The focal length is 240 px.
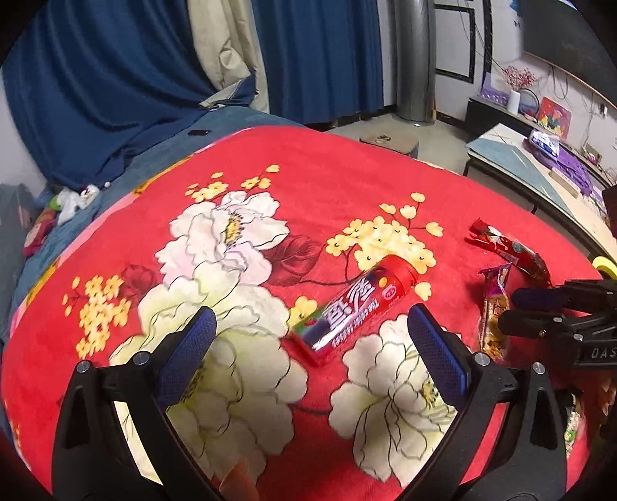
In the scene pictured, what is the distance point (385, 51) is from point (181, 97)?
1804 mm

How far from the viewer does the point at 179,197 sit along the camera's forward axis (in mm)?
280

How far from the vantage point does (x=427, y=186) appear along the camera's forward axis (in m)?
0.248

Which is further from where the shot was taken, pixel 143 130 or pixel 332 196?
pixel 143 130

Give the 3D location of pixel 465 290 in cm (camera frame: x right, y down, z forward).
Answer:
(12.8, 3.6, 16.1)

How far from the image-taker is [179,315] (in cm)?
16.2

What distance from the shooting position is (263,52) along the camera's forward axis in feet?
3.797

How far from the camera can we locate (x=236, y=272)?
0.639 ft

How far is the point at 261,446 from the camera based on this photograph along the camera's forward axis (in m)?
0.095

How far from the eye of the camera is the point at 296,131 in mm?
387

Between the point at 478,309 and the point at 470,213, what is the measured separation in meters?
0.115

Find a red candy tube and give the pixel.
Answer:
(357, 306)

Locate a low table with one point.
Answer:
(532, 170)

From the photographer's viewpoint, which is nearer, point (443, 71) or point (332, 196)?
point (332, 196)

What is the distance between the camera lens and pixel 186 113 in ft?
3.478

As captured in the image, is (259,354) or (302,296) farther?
(302,296)

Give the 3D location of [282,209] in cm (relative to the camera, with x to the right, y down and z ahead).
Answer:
(-2.7, -3.8, 24.5)

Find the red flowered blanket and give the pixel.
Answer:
[328, 185]

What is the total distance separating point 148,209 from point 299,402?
30.1 centimetres

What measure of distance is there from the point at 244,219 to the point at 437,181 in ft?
0.756
